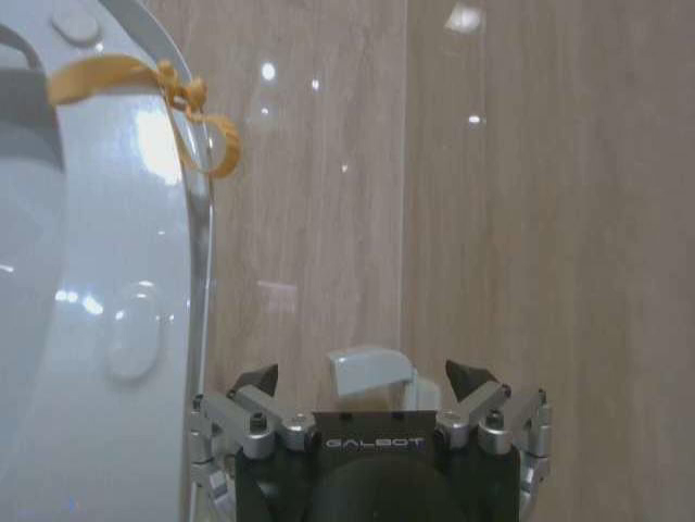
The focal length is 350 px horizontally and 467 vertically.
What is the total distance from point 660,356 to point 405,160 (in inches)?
20.27

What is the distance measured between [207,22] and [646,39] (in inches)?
25.45

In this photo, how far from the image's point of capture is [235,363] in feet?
1.885

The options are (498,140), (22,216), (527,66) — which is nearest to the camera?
(22,216)

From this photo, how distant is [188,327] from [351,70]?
589 millimetres

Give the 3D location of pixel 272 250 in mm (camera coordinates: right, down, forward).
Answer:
(-135, -19, 615)

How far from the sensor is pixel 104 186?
0.818 feet

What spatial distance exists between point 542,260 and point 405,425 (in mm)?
286

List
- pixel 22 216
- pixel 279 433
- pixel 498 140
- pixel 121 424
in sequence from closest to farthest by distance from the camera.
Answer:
1. pixel 279 433
2. pixel 121 424
3. pixel 22 216
4. pixel 498 140

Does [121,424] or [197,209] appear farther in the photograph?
[197,209]

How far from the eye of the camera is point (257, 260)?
1.991ft

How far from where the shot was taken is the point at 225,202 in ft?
1.994

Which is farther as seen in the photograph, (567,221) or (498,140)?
(498,140)

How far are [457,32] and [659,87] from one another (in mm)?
347

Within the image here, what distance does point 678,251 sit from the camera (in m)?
0.234

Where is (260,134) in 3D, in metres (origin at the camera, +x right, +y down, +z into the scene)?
(-0.163, -0.178, 0.639)

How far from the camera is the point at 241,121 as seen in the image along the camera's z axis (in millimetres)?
633

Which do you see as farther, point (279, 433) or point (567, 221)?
point (567, 221)

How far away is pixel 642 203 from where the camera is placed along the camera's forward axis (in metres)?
0.258

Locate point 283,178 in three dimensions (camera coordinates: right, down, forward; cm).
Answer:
(-11.9, -11.7, 63.8)

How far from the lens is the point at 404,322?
0.648 meters

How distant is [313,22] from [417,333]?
49.6cm

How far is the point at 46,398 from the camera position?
0.653 ft
